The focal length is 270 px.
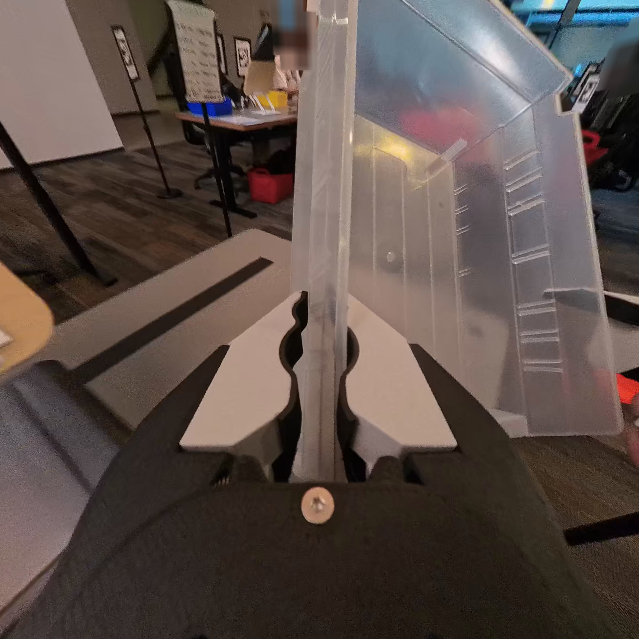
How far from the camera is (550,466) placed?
101.1 cm

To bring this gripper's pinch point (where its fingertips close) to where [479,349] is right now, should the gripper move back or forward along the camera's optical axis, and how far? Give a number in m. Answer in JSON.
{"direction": "forward", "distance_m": 0.088}

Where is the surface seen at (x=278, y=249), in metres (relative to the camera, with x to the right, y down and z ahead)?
(-0.118, -0.200, 0.770)

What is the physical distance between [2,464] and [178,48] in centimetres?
164.3

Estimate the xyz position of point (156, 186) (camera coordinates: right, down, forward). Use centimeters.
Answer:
(-180.9, -147.4, 297.1)

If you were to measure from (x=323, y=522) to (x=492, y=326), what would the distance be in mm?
248

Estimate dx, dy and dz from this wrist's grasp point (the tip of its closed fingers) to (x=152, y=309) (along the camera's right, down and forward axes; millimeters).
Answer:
(-355, -6, 418)

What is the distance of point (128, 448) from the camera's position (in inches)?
2.45

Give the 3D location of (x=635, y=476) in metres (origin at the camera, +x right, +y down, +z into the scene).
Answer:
(1.183, 0.588, 1.004)

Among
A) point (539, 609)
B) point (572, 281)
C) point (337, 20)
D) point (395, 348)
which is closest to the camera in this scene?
point (539, 609)

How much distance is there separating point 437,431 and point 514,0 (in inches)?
278.47

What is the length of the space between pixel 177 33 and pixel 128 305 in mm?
1296

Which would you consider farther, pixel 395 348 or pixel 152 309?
pixel 152 309

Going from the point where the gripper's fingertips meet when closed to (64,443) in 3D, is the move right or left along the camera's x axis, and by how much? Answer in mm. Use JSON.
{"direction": "left", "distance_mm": 161}

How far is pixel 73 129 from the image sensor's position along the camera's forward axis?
3350mm

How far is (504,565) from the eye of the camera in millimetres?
42

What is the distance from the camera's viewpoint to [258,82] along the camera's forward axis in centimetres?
221.5

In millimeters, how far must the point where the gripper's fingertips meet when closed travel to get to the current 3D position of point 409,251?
122

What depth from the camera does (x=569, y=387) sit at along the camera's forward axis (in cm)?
19.6

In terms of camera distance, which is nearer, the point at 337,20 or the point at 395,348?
the point at 395,348

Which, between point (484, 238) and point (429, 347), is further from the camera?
point (484, 238)

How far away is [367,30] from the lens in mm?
190

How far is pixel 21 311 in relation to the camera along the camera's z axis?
0.964 feet

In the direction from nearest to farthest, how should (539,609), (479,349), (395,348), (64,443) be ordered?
(539,609) → (395,348) → (64,443) → (479,349)

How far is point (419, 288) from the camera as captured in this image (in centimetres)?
23.2

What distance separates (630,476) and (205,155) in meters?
5.06

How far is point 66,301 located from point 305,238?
2039 millimetres
